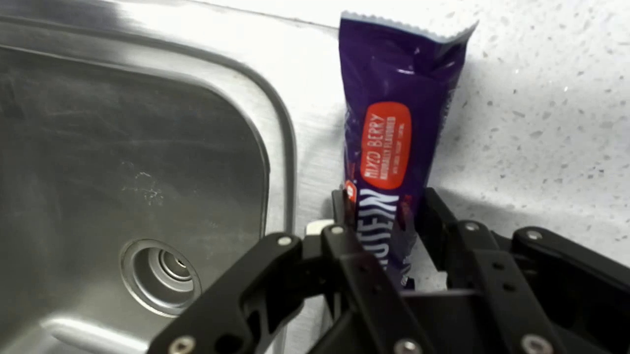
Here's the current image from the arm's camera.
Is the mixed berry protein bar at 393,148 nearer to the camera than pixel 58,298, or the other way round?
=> The mixed berry protein bar at 393,148
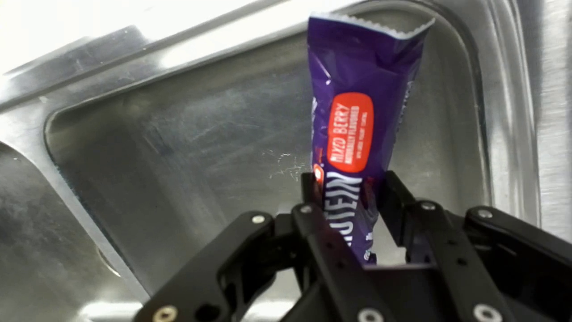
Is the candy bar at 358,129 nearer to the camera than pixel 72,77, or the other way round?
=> The candy bar at 358,129
